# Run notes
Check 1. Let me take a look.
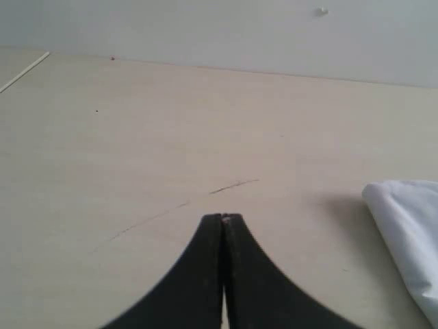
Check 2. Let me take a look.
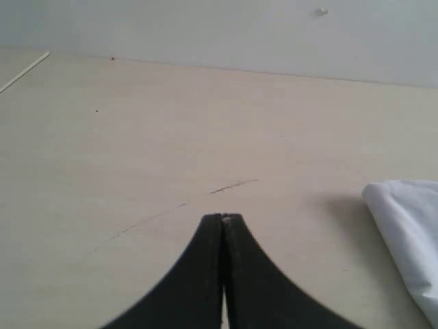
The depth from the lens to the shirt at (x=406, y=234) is 0.32 metres.
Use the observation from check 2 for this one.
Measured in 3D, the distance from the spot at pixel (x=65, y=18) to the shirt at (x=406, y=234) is 0.64 metres.
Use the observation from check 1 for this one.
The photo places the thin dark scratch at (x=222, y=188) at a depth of 0.39 metres.
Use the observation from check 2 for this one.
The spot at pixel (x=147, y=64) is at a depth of 0.67 metres.
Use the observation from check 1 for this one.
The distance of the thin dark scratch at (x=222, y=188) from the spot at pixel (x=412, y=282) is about 0.20 metres.
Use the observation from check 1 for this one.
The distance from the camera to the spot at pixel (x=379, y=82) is 0.67 metres.
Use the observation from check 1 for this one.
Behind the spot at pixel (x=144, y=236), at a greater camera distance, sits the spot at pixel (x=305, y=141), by 0.15 metres.
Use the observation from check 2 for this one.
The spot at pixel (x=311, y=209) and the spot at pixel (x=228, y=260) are 0.30 metres apart.
